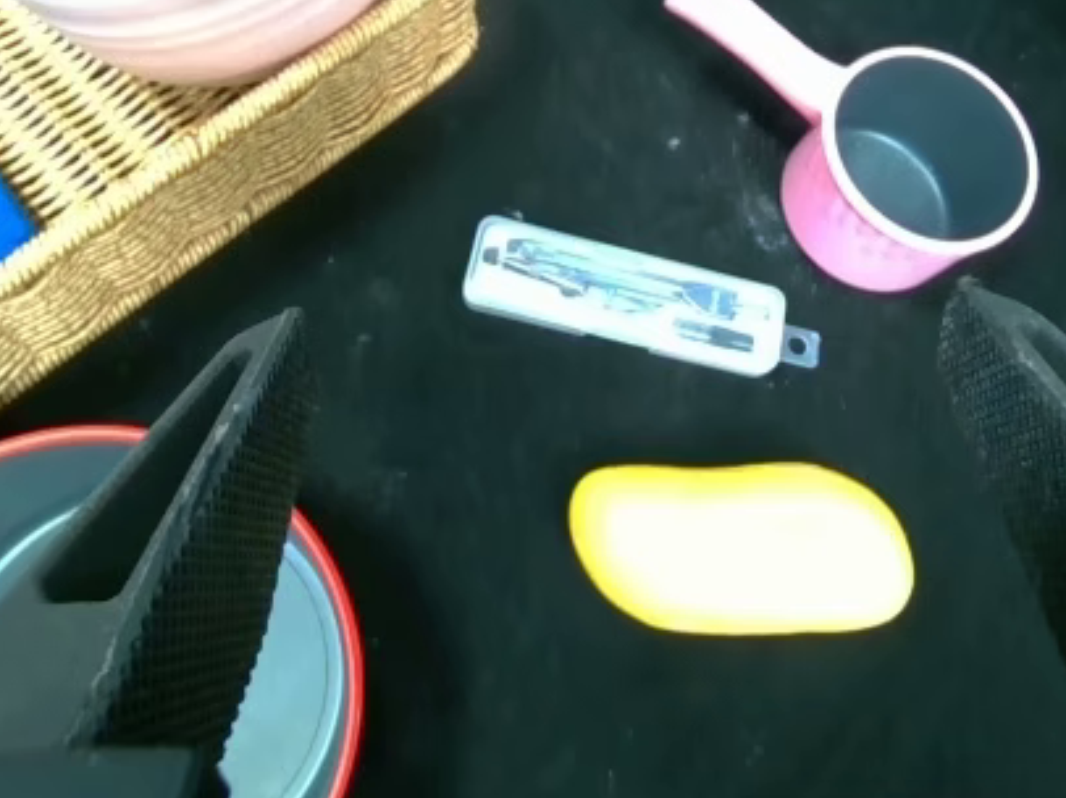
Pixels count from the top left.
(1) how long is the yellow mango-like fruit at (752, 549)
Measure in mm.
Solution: 112 mm
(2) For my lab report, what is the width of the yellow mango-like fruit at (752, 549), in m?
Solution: 0.054 m
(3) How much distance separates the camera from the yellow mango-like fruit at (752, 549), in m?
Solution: 0.275 m
